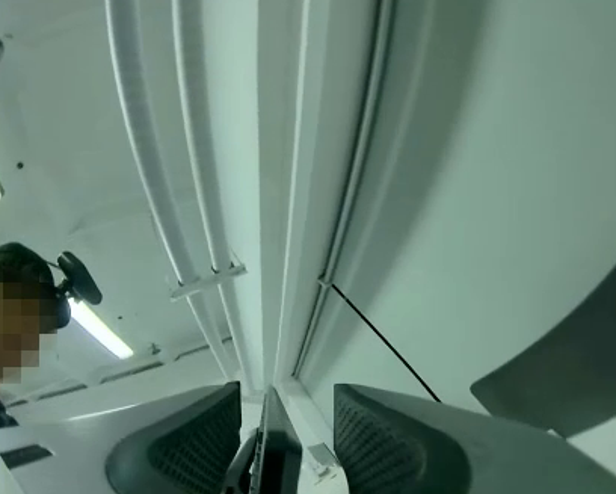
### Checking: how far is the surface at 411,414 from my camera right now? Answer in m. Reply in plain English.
Maybe 0.061 metres.

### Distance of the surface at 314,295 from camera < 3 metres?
Yes

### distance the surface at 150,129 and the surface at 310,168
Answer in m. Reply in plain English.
I'd say 0.593 metres.

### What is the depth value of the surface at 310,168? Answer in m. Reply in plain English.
0.852 metres, roughly.

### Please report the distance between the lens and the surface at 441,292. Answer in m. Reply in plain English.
It's 0.750 metres away.

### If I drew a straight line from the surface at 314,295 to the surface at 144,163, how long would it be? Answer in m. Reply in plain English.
Close to 1.141 metres.

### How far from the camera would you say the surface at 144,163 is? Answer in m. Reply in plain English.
I'd estimate 0.677 metres.

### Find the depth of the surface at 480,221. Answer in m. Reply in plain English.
Its depth is about 0.581 metres.

